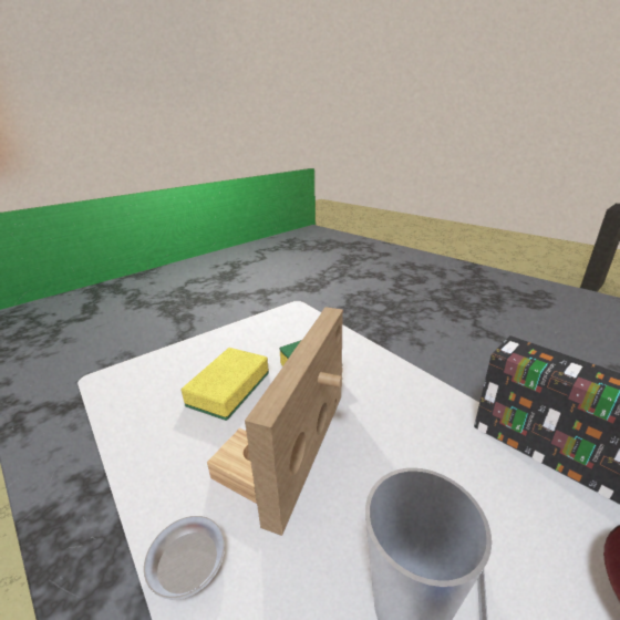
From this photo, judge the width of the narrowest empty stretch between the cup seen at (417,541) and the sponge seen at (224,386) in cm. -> 25.0
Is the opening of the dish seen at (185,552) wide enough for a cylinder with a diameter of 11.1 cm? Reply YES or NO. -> NO.
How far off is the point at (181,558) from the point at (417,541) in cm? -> 20.8
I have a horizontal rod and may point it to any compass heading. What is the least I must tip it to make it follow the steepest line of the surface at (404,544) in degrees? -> 84
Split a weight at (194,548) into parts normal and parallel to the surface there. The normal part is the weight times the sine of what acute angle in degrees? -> 90
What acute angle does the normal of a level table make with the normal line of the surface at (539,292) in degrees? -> 0
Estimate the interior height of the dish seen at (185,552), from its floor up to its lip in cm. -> 1.2
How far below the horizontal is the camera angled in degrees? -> 28
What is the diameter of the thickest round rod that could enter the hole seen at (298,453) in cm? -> 4.2
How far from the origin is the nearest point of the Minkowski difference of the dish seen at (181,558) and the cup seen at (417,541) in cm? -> 12.8
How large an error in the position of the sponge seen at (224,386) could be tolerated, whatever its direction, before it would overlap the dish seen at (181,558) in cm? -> 14.0
